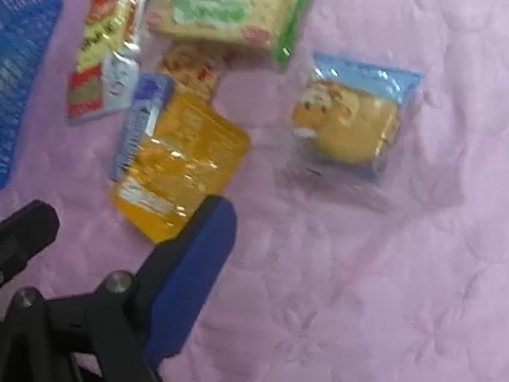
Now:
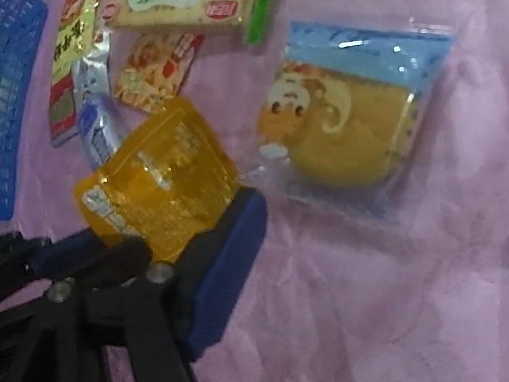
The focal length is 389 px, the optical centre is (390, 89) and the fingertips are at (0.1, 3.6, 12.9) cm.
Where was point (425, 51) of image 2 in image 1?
[405, 81]
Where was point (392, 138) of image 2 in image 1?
[383, 131]
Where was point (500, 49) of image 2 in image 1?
[451, 84]
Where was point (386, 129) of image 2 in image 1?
[379, 125]
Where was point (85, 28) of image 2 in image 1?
[118, 28]
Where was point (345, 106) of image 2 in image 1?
[354, 108]
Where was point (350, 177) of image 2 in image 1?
[353, 156]
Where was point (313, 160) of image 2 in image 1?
[330, 142]
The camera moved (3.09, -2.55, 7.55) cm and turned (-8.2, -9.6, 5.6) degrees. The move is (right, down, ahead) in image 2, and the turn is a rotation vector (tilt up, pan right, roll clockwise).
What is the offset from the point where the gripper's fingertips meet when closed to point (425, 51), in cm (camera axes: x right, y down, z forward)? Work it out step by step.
Match in image 1: (405, 81)
Lens distortion: small
With the camera's turn undone = (405, 81) rotated by (8.2, 9.6, -5.6) degrees = (468, 19)
Shift in x = 468 - 425 = 43 px
Pixels from centre = 468 - 390 = 78 px
Depth = (focal length * move right - pixels from centre * move ahead) / shift = (389 * 3.09 - 78 * 7.55) / 43 = (1202.01 - 588.9) / 43 = 613.11 / 43 = 14.3 cm
Right of the camera = (x - centre x) * depth / focal length = (425 - 390) * 14.3 / 389 = 1.3 cm
Down from the camera = (y - centre y) * depth / focal length = (51 - 89) * 14.3 / 389 = -1.4 cm
Offset = (right, down, depth) - fingertips = (1.3, -1.4, 14.3) - (0.1, 3.6, 12.9) = (1.2, -5.0, 1.4) cm
Between the fingers? no
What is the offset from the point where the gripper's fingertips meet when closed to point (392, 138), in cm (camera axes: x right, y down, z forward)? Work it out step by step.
Match in image 1: (383, 131)
Lens distortion: small
With the camera's turn undone = (383, 131) rotated by (8.2, 9.6, -5.6) degrees = (450, 73)
Shift in y = 73 - 138 = -65 px
Pixels from centre = 73 - 89 = -16 px
Depth = (focal length * move down - pixels from centre * move ahead) / shift = (389 * (-2.55) - (-16) * 7.55) / (-65) = (-991.95 - (-120.8)) / (-65) = -871.15 / (-65) = 13.4 cm
Right of the camera = (x - centre x) * depth / focal length = (392 - 390) * 13.4 / 389 = 0.1 cm
Down from the camera = (y - centre y) * depth / focal length = (138 - 89) * 13.4 / 389 = 1.7 cm
Offset = (right, down, depth) - fingertips = (0.1, 1.7, 13.4) - (0.1, 3.6, 12.9) = (0.0, -1.9, 0.5) cm
Between the fingers? maybe
